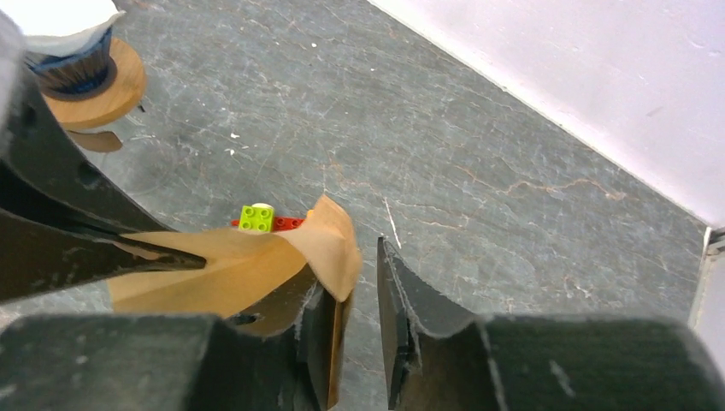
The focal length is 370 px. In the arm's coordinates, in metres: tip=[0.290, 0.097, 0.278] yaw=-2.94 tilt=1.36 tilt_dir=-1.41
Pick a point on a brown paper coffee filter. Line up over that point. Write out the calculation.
Brown paper coffee filter: pixel (220, 297)
Going straight down, the gripper lands at: (317, 338)
Error right in the picture ≈ -0.058 m
Error up in the picture ≈ -0.012 m, ignoring height (the point only appears above the landing spot because of the viewpoint)
Picture right, in the arm's axes = (cos(yaw), sin(yaw)) = (cos(-2.94), sin(-2.94)) = (-0.980, -0.200)
Picture up, in the arm's axes = (-sin(yaw), cos(yaw)) = (0.200, -0.980)
Move = error right × picture right + error up × picture up = -0.058 × (-0.980, -0.200) + (-0.012) × (0.200, -0.980) = (0.054, 0.023) m
Goal = tip + move = (0.290, 0.097) + (0.054, 0.023) = (0.344, 0.120) m
Distance to move = √(0.054² + 0.023²) = 0.059 m
Lined up before moving (within 0.02 m)? 0.059 ≥ 0.02, so no
